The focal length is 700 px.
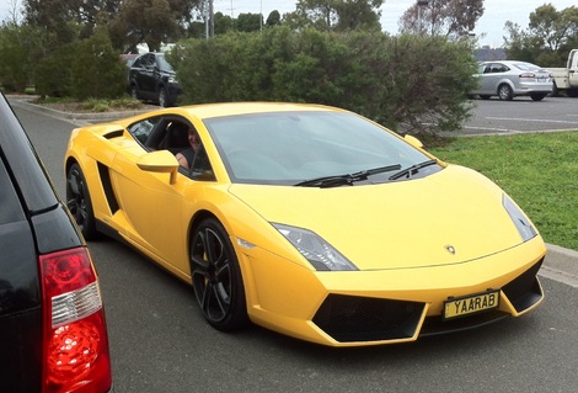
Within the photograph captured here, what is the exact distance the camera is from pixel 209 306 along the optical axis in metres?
4.23

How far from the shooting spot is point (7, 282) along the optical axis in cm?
158

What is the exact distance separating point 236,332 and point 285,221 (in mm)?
788

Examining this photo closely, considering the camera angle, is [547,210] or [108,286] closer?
[108,286]

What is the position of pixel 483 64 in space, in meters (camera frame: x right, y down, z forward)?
(7.39, -4.98, 26.78)

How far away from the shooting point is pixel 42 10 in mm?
24776

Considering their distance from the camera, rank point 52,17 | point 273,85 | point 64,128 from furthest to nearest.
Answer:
point 52,17 → point 64,128 → point 273,85

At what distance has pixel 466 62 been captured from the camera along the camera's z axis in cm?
1106

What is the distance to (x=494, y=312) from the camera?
3.88 metres

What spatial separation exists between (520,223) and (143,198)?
8.57 ft

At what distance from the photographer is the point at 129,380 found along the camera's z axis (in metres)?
3.55

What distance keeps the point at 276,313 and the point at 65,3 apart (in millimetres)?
23783

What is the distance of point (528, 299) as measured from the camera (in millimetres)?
4043

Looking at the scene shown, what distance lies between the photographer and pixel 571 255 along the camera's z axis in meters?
5.21

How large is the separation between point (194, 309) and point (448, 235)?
1.72m

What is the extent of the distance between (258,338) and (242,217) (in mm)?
718

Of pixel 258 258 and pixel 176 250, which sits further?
pixel 176 250

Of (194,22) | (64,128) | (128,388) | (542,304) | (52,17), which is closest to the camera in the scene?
(128,388)

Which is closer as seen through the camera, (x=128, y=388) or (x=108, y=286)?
(x=128, y=388)

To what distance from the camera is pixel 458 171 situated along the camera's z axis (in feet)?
15.7

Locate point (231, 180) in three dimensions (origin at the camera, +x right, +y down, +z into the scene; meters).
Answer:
(-0.35, -0.10, 4.27)

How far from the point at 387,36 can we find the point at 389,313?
8.62m

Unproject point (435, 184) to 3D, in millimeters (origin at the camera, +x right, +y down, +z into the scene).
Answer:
(931, -77, 4447)
